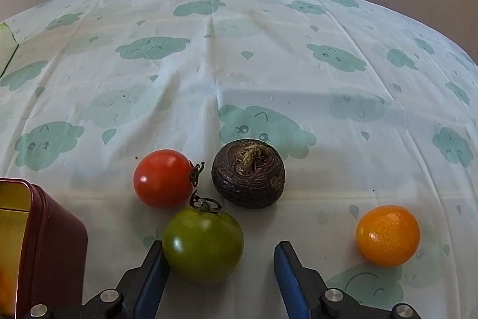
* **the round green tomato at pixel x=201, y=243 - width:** 3 cm
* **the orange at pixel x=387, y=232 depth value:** 10 cm
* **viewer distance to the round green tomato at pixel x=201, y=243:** 10 cm
